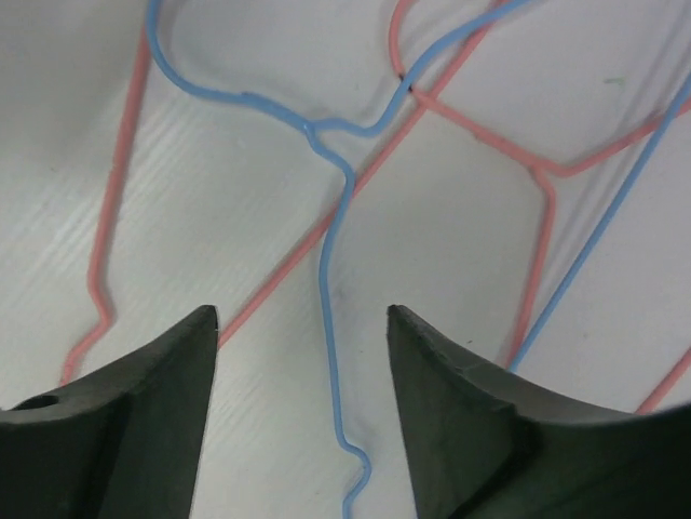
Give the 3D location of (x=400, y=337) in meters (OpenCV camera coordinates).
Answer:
(0.015, 0.022, 0.131)

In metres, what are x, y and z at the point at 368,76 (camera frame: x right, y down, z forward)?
(0.010, -0.080, 0.205)

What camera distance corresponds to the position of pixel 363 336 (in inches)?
8.86

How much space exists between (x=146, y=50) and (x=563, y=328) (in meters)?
0.234

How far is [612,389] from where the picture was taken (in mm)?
255

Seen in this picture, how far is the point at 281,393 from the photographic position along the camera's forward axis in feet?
0.731

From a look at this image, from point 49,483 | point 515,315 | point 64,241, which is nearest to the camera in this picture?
point 49,483

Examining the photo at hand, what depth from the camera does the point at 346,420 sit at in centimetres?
23.1

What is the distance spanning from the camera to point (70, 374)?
20.4 cm

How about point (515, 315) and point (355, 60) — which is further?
point (515, 315)

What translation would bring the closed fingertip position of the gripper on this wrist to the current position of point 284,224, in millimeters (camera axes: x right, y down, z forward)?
(-14, -33, 61)

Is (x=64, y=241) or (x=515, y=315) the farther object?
(x=515, y=315)

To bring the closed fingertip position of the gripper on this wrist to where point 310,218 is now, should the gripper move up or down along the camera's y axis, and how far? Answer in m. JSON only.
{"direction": "up", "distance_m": 0.036}

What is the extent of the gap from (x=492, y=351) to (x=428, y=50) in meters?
0.146

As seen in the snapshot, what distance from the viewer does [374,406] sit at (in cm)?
23.2

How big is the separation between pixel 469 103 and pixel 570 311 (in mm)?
115

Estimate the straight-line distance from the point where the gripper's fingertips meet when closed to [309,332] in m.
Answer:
0.073

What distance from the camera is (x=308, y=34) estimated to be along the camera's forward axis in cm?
19.8

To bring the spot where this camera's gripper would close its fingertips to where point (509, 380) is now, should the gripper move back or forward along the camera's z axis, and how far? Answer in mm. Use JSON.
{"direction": "back", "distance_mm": 59}

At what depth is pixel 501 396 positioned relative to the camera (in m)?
0.080

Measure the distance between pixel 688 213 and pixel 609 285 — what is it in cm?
5.2

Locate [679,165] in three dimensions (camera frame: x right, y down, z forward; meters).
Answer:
(0.162, -0.045, 0.239)

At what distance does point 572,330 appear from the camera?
24.5 centimetres

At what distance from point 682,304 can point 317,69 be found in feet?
0.717

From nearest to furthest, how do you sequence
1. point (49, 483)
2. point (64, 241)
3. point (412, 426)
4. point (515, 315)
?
point (49, 483) → point (412, 426) → point (64, 241) → point (515, 315)

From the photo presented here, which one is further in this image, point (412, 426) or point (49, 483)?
point (412, 426)

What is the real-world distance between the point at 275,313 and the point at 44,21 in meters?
0.155
